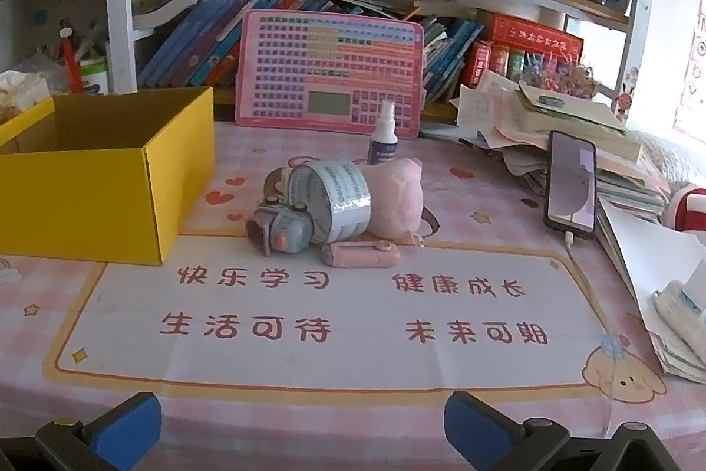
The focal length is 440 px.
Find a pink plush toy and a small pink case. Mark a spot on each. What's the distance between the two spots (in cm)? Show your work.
Pink plush toy: pixel (395, 196), depth: about 41.1 cm
Small pink case: pixel (359, 255), depth: about 41.0 cm
Difference across the image: about 6.8 cm
Depth difference = 41.1 - 41.0 = 0.1 cm
Straight-line distance = sqrt(difference across the image^2 + depth difference^2) = sqrt(6.8^2 + 0.1^2) = 6.8 cm
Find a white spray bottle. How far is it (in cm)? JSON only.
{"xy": [382, 136], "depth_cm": 49.2}
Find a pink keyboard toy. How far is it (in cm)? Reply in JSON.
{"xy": [329, 66], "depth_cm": 67.9}
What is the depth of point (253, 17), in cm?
65.6
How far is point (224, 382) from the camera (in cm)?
30.3
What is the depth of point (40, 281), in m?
0.374
